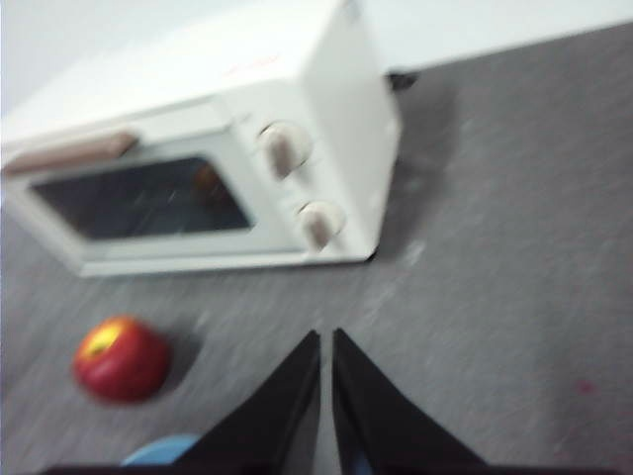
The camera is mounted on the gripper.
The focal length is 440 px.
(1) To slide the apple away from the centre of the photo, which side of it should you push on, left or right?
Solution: Right.
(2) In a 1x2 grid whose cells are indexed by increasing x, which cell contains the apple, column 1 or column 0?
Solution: Column 0.
